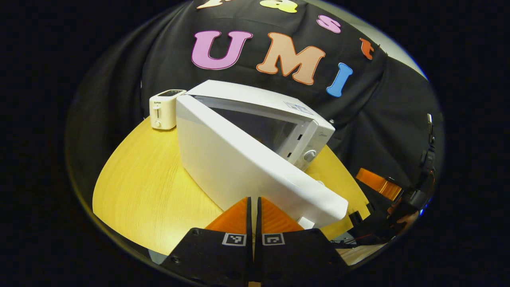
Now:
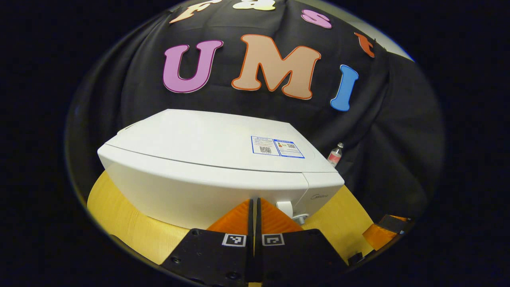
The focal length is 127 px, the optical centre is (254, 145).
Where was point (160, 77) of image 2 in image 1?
[188, 55]
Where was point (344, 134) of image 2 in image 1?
[335, 114]
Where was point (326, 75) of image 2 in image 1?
[327, 69]
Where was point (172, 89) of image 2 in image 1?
[200, 66]
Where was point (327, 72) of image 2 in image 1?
[328, 67]
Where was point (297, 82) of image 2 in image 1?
[304, 72]
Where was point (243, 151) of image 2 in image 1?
[286, 107]
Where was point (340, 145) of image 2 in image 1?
[332, 121]
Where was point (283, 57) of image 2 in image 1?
[296, 53]
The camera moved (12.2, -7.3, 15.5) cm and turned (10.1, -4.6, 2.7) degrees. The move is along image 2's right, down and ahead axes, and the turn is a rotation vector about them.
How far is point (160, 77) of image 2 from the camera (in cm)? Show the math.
Match in image 1: (188, 55)
Lens distortion: too large to triangulate
Depth by eye ≈ 40.2 cm
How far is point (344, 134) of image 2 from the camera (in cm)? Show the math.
Match in image 1: (335, 114)
Lens distortion: too large to triangulate
Depth by eye ≈ 57.6 cm
